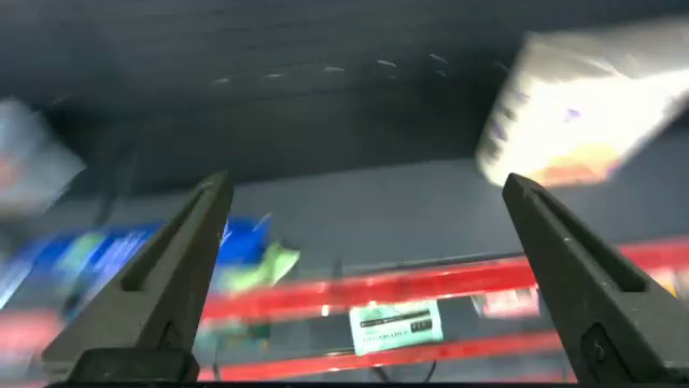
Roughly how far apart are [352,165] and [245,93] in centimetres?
21.8

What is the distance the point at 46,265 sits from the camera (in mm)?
297

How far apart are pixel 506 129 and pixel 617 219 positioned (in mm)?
153

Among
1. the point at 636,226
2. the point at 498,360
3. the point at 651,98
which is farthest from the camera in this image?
the point at 498,360

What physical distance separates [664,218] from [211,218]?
454 millimetres

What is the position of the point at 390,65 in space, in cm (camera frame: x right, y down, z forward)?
(6.9, -19.9, 52.6)

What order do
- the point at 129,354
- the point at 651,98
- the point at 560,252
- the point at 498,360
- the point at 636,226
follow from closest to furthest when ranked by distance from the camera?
the point at 129,354 → the point at 560,252 → the point at 651,98 → the point at 636,226 → the point at 498,360

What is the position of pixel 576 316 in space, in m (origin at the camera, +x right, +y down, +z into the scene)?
(0.056, 0.028, 0.085)

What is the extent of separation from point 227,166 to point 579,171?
42.3 centimetres

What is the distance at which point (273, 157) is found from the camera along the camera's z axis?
0.48m

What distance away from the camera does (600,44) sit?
0.28 m

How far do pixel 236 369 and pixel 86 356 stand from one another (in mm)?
764

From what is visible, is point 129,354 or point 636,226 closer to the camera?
point 129,354

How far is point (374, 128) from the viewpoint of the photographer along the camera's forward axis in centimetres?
49.0

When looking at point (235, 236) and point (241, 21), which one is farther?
point (241, 21)

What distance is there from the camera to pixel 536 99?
0.30m

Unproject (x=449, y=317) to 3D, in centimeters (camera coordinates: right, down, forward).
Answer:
(21.8, 24.5, 73.0)

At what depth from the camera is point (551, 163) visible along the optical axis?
1.188 ft

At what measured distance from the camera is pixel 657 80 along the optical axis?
266 mm

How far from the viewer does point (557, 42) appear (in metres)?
0.30

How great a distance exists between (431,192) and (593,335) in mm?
351

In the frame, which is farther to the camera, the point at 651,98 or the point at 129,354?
the point at 651,98

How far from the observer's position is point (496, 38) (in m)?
0.50
